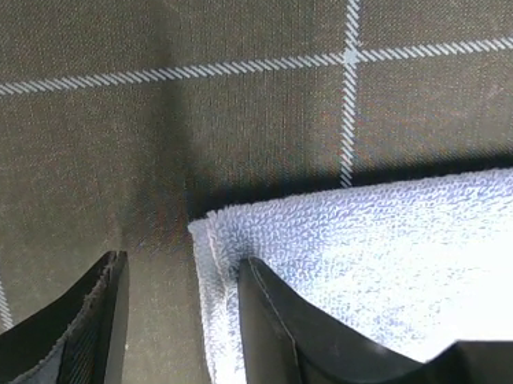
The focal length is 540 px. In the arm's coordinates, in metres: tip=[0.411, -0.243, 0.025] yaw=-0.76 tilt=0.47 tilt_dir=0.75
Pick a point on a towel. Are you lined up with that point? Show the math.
Towel: pixel (502, 254)
Going straight down, the gripper lands at: (181, 251)
Offset right in the picture ≈ 0.093 m
Offset up in the picture ≈ 0.001 m
Picture right, in the arm's axes = (cos(yaw), sin(yaw)) = (cos(-0.76), sin(-0.76)) = (0.725, -0.689)
Picture up, in the arm's axes = (-sin(yaw), cos(yaw)) = (0.689, 0.725)
Move = offset right · picture right + offset up · picture up = 0.093 · (0.725, -0.689) + 0.001 · (0.689, 0.725) = (0.068, -0.063) m
Target = tip + move = (0.411, -0.243) + (0.068, -0.063) = (0.479, -0.306) m
Distance to move = √(0.068² + (-0.063)²) = 0.093 m
Lined up (within 0.02 m)? 0.093 ≥ 0.02, so no
